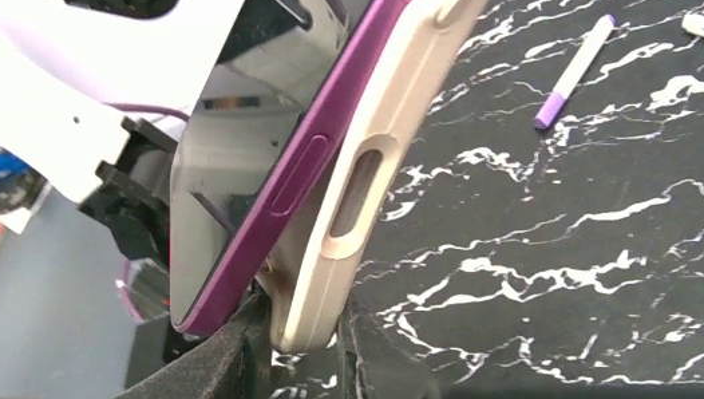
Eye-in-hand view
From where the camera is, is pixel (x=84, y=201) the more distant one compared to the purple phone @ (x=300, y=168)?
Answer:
Yes
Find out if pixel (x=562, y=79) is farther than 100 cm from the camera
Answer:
No
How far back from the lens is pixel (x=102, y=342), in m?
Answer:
0.540 m or so.
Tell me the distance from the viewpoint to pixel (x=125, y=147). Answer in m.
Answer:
The depth is 0.430 m.
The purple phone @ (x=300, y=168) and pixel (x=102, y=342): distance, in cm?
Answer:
The distance is about 52.3 cm.
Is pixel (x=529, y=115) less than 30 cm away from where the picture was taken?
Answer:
No
